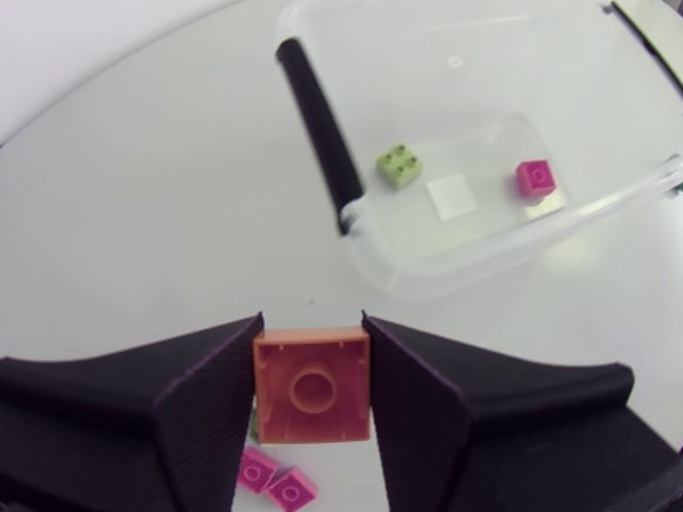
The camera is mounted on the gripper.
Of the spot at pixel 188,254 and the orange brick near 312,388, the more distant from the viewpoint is the spot at pixel 188,254.
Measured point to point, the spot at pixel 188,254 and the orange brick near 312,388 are two hundred seventy-nine millimetres apart.
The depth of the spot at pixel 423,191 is three hundred thirty-eight millimetres.
